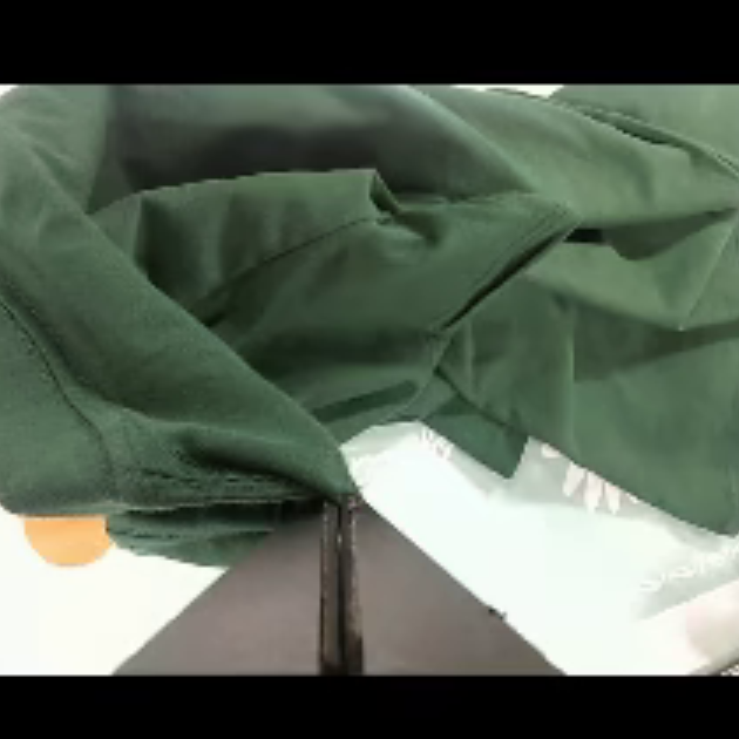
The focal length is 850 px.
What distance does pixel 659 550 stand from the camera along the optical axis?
0.519 meters

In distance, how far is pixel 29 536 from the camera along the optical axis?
0.308m

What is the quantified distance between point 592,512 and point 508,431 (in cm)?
10.6

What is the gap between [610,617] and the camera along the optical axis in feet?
1.612

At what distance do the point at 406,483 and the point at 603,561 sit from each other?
6.00 inches

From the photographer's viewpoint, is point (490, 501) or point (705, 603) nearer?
point (490, 501)

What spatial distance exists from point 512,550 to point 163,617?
194mm

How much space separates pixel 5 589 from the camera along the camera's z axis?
302 mm

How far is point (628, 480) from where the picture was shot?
470 mm

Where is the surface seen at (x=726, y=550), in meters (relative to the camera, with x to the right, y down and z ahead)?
(0.234, 0.119, 0.557)

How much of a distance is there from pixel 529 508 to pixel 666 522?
120mm

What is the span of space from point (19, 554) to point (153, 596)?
2.24 inches

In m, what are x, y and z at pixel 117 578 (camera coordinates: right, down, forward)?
(-0.099, 0.083, 0.329)

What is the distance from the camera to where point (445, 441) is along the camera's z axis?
0.425 m

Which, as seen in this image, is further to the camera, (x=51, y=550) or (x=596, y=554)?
(x=596, y=554)

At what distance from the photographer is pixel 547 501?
464mm

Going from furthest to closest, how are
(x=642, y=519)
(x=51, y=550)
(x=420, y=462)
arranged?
(x=642, y=519) > (x=420, y=462) > (x=51, y=550)

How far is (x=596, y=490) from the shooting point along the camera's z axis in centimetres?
48.9

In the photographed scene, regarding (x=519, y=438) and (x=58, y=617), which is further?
(x=519, y=438)

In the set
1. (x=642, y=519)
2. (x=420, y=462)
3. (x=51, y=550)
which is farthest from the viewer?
(x=642, y=519)

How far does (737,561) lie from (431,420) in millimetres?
281

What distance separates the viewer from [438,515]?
0.420 meters

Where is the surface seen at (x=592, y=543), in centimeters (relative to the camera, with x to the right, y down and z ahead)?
(12.8, 10.0, 48.5)
